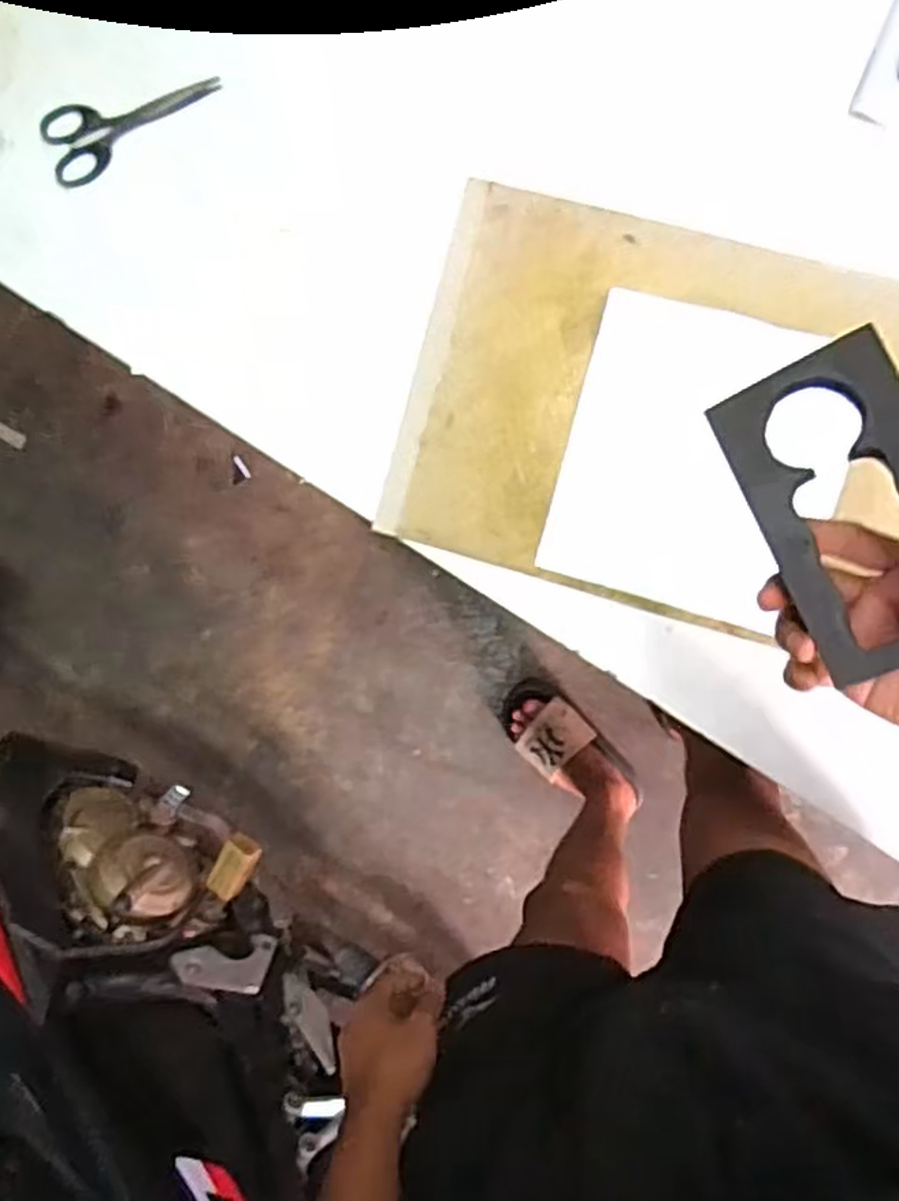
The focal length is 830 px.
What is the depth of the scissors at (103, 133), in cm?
68.2
